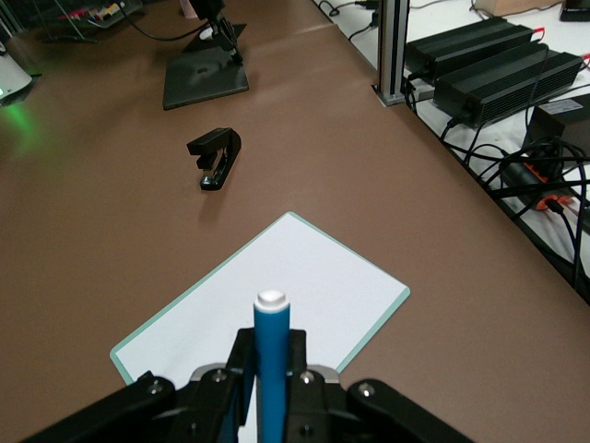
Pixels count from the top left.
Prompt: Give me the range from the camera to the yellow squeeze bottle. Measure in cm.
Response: No yellow squeeze bottle in view.

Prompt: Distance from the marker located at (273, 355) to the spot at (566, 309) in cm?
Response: 39.8 cm.

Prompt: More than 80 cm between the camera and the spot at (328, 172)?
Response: No.

